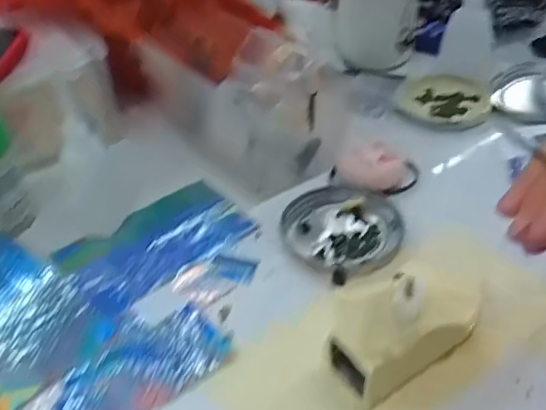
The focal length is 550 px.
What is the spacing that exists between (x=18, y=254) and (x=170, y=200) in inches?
4.21

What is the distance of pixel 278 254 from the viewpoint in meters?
0.35

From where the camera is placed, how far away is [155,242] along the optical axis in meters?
0.38

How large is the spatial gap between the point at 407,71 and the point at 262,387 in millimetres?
385

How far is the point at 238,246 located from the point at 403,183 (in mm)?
132

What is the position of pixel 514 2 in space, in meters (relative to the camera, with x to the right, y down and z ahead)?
(0.259, -0.217, 0.595)

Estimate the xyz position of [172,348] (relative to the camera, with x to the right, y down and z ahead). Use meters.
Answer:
(-0.055, 0.079, 0.304)

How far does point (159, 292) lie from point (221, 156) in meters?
0.13

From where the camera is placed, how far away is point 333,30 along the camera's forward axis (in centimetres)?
56.0

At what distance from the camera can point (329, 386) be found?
284mm

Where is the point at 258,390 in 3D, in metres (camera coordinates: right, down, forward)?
(-0.007, 0.095, 0.283)

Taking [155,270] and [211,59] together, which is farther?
[211,59]

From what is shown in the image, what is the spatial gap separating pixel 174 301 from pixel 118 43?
24.2cm

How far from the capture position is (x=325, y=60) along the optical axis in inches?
20.78

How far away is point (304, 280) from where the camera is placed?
34.1 cm

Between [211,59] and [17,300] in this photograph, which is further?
[211,59]

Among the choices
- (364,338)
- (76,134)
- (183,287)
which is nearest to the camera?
(364,338)

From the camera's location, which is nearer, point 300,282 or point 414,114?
point 300,282

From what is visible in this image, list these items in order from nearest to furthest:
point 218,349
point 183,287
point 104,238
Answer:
point 218,349 < point 183,287 < point 104,238

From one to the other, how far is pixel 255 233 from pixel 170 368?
0.11 meters

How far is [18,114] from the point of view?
423mm

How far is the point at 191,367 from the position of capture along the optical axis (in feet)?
0.95

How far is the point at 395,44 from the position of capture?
0.53 meters
